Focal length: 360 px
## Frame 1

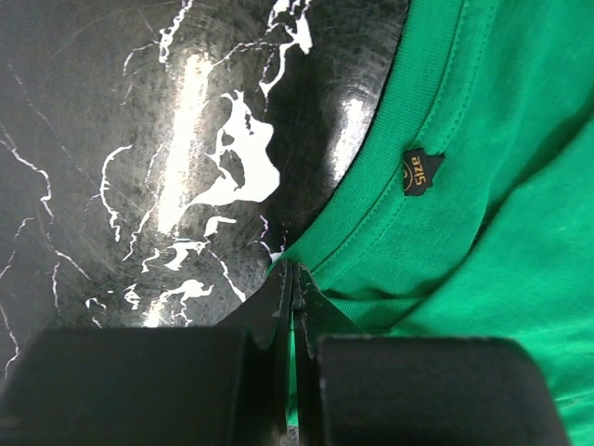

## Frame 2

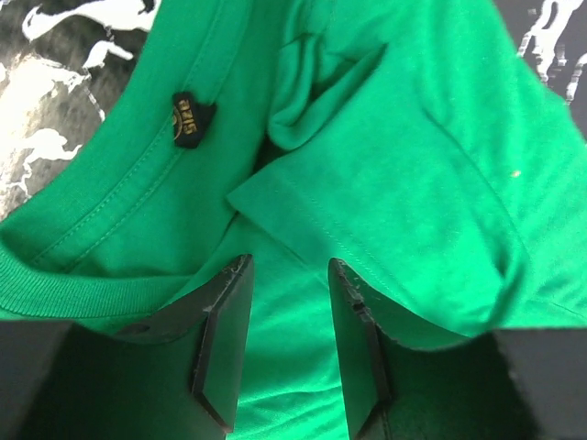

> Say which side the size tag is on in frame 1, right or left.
Right
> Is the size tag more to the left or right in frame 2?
Left
